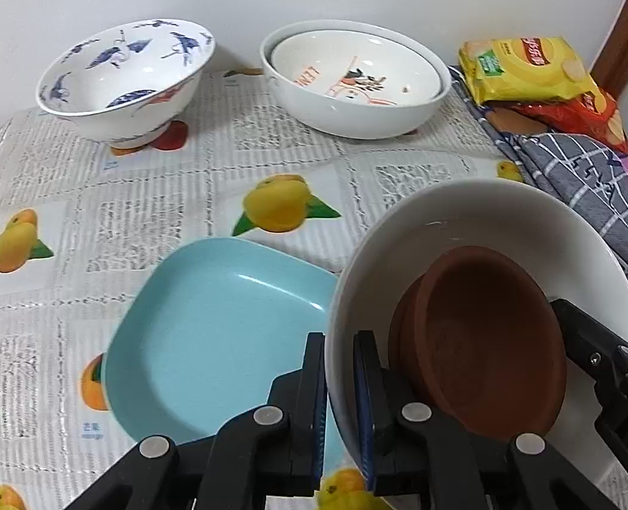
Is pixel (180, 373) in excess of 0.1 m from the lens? yes
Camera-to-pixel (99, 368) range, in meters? 0.212
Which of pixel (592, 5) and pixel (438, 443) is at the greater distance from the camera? pixel (592, 5)
